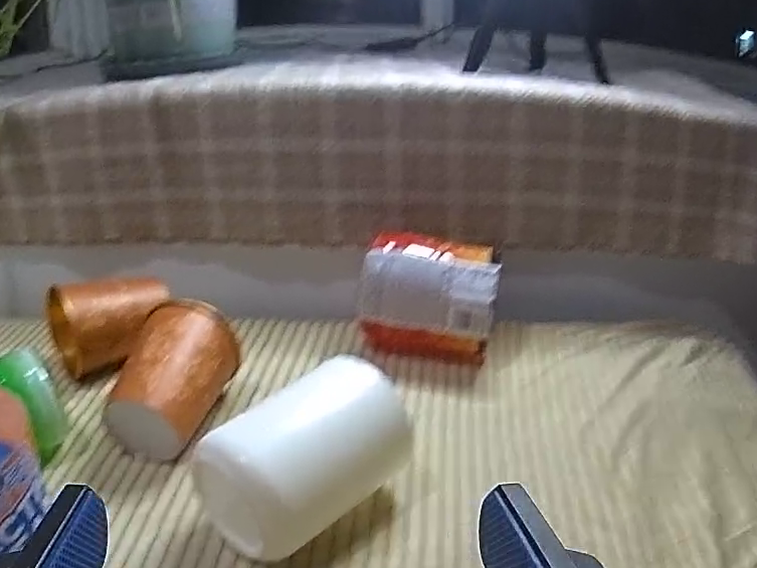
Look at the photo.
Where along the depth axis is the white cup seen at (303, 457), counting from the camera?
Close to 26.9 cm.

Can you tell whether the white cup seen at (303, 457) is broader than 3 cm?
yes

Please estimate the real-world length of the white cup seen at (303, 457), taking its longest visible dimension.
Somewhere around 10.9 cm.

